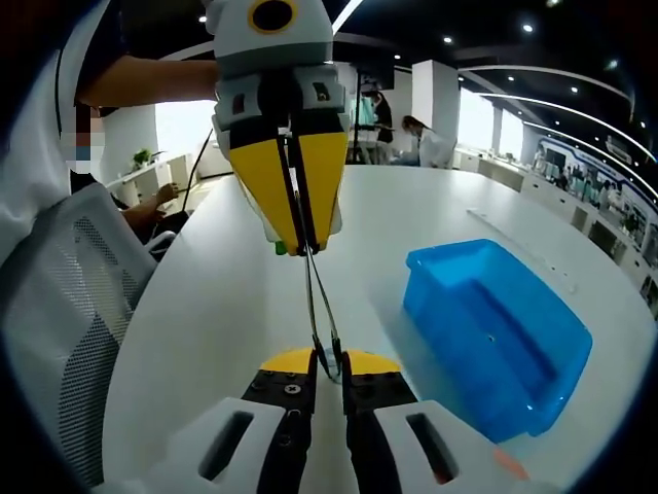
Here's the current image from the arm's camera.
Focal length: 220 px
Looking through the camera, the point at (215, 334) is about 15.4 cm away.
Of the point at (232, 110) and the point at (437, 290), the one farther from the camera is the point at (437, 290).
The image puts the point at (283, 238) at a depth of 7.1 cm.
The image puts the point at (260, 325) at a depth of 16.7 cm.
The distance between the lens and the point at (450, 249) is 17.6 cm.
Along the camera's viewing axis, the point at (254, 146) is 7.7 cm out.
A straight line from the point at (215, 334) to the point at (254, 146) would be 15.2 cm long.
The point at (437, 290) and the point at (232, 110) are 16.6 cm apart.
